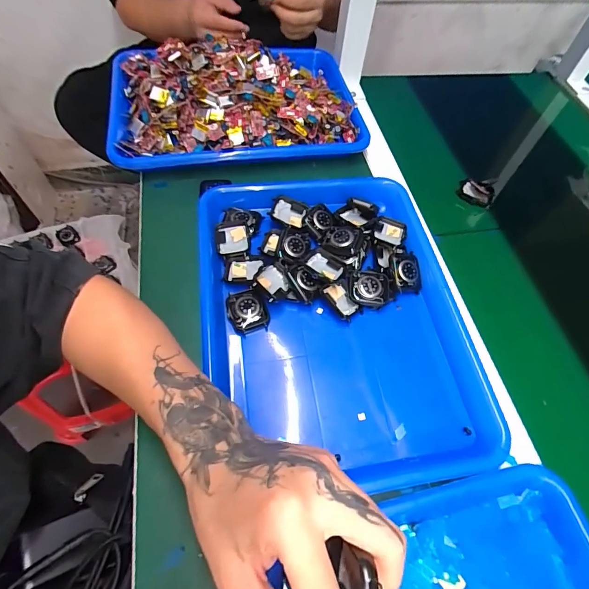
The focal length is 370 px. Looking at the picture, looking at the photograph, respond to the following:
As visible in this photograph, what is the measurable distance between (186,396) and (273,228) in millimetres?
225

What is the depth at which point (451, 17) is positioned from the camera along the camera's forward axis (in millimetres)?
1140

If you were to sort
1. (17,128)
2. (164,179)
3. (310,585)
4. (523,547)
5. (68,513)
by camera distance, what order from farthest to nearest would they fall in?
(17,128)
(164,179)
(68,513)
(523,547)
(310,585)

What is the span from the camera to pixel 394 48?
128.9cm

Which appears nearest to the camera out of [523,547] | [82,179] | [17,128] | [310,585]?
[310,585]

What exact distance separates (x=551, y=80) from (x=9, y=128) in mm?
1375

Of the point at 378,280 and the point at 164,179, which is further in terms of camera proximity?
the point at 164,179

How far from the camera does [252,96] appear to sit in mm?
467

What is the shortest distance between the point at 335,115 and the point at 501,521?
1.590ft

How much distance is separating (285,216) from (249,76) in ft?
0.70

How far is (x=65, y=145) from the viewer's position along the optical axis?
122.0 centimetres

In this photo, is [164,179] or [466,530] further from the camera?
[164,179]

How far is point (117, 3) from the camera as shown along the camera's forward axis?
79.1 centimetres

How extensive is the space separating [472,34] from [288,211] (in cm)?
128.7

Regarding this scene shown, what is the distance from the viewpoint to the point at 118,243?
2.513ft

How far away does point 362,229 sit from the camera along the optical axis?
413 mm

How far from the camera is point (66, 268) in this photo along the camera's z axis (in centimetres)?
32.1

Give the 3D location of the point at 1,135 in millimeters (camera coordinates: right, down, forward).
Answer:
(-822, -448, 1049)

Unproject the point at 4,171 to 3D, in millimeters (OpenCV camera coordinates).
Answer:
(-825, -353, 1068)

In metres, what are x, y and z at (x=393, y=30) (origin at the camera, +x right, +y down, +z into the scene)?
(0.324, -0.865, 1.178)

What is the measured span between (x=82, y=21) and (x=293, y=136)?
786 millimetres

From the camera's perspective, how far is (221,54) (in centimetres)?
50.5

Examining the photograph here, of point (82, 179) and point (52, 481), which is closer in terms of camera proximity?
point (52, 481)
